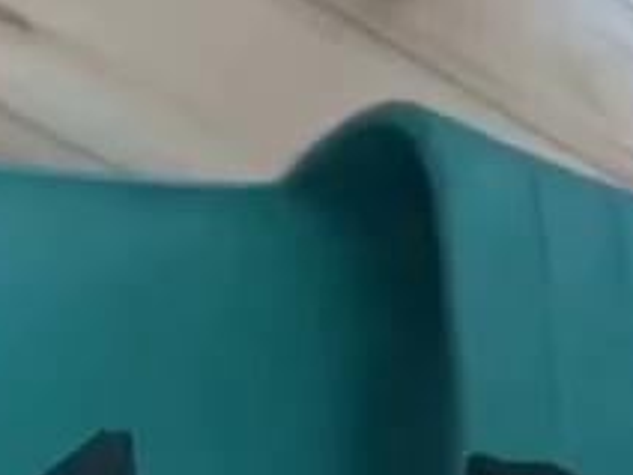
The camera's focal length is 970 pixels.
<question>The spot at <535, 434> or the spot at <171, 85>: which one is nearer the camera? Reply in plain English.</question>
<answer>It looks like the spot at <535, 434> is nearer.</answer>
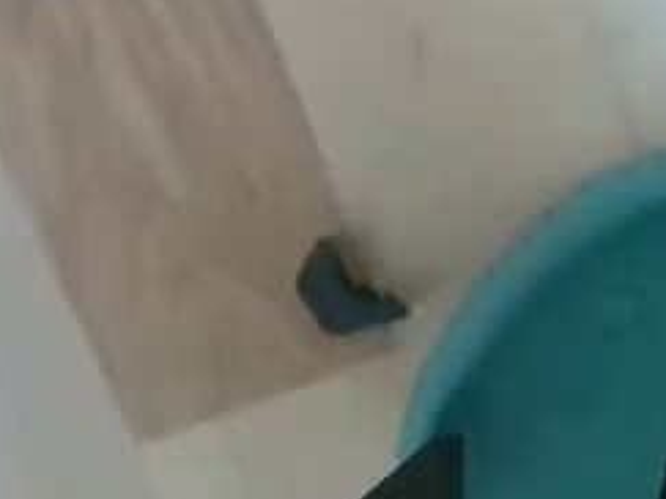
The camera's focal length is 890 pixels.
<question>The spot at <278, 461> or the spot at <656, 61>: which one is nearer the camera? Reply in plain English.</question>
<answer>It looks like the spot at <656, 61> is nearer.</answer>
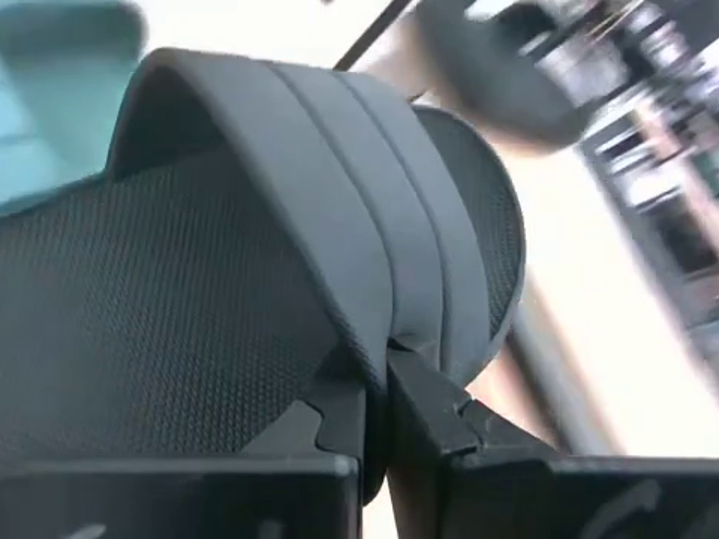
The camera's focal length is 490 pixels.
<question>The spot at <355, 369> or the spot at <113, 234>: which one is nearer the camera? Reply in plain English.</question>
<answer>It looks like the spot at <355, 369> is nearer.</answer>
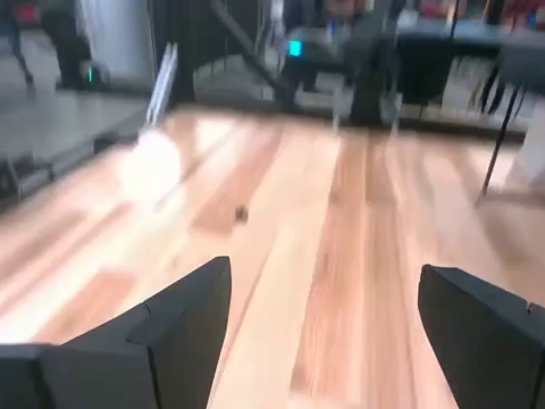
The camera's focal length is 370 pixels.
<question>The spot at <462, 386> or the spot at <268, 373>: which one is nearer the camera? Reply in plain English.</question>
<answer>It looks like the spot at <462, 386> is nearer.</answer>
